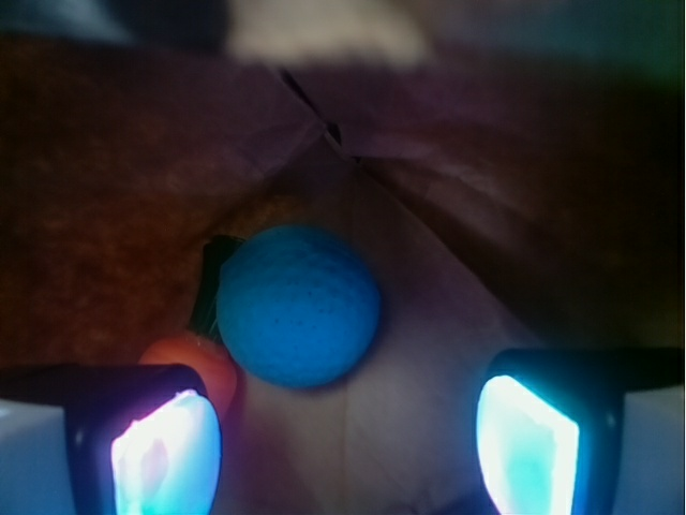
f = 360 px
**Less than 20 cm from the camera: is that where pixel [266, 395] is?**
yes

**does pixel [414, 318] sit further than 15 cm away from the lens**
no

**In this picture, how far from the camera is pixel [482, 356]? Reply in plain English.**
It's 8.6 cm away.

**Distance from pixel [457, 433] to pixel [595, 302]? Reply in plain English.**
I'd say 4.6 cm.

**Checking: how far is pixel [333, 433] from my camera right now? Reply in plain English.**
About 9.2 cm from the camera.

**Let me know the depth of pixel [457, 433]. Reply in plain English.**
8.3 cm.

**What distance separates pixel [409, 270] from pixel [414, 318]? Reply in plain English.**
It comes to 1.3 cm.

